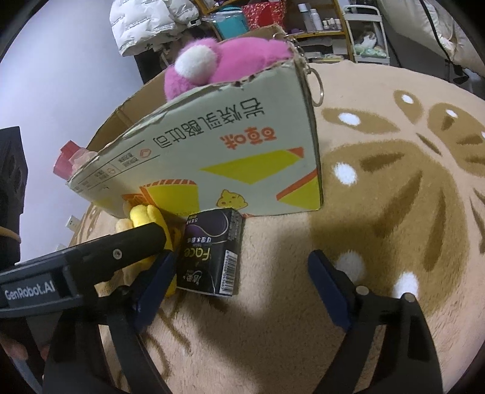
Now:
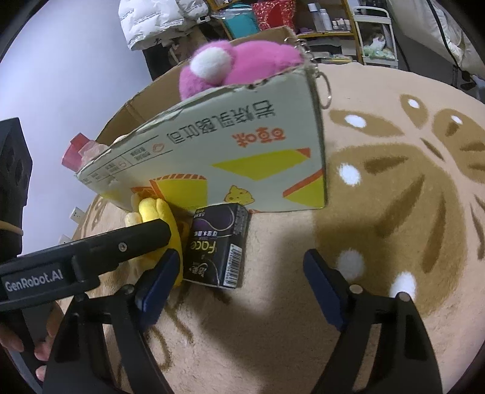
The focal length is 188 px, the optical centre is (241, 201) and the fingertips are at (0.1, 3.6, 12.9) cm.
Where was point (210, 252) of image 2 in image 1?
[205, 259]
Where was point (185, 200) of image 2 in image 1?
[177, 206]
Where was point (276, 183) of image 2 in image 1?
[269, 186]
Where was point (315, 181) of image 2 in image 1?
[309, 182]
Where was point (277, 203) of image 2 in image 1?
[271, 206]
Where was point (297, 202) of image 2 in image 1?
[292, 204]
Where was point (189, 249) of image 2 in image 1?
[182, 256]
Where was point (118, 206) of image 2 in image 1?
[112, 214]
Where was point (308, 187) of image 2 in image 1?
[303, 188]
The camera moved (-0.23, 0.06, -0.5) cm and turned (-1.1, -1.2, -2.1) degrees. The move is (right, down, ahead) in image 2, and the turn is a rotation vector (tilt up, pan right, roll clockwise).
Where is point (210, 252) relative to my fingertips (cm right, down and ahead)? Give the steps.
Same point in image 1: (205, 259)
Lens distortion: small
Without the rotation = (205, 259) rotated by (1.1, 1.2, 2.1) degrees = (207, 254)
Shift in x = 207 - 210 = -3 px, too small to triangulate
Depth: about 13.1 cm
Right of the camera: about -2.2 cm
Down from the camera: about 3.7 cm
From the fingertips = (right, down, depth) - fingertips = (-2.2, 3.7, 13.1) - (0.1, 3.6, 12.9) = (-2.3, 0.1, 0.2) cm
Would the fingertips close on that exact spot? maybe
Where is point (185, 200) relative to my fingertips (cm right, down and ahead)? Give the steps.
Same point in image 1: (177, 206)
Lens distortion: small
Without the rotation = (177, 206) rotated by (1.1, 1.2, 2.1) degrees = (181, 200)
Shift in x = 181 - 185 = -4 px, too small to triangulate
Depth: about 15.6 cm
Right of the camera: about -4.8 cm
Down from the camera: about 0.0 cm
From the fingertips = (right, down, depth) - fingertips = (-4.8, 0.0, 15.6) - (0.1, 3.6, 12.9) = (-4.9, -3.6, 2.7) cm
Would the fingertips close on that exact spot? no
